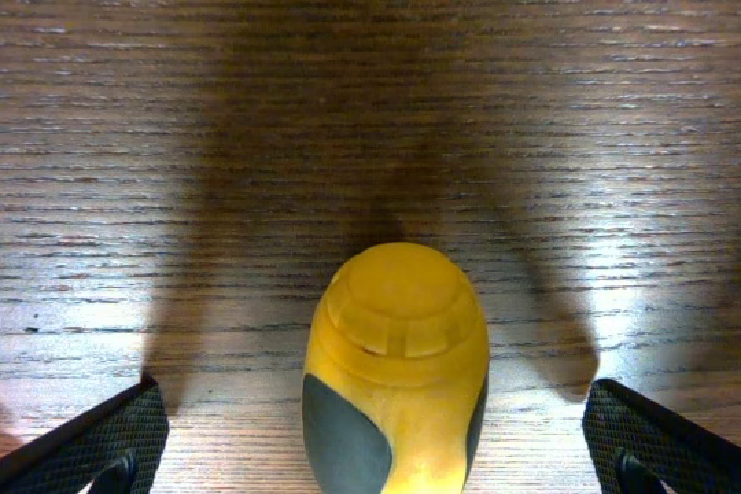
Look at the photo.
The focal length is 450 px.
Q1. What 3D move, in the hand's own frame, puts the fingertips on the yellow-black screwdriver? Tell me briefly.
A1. To get to the yellow-black screwdriver: 0.3 cm right, 3.0 cm up and 2.8 cm back.

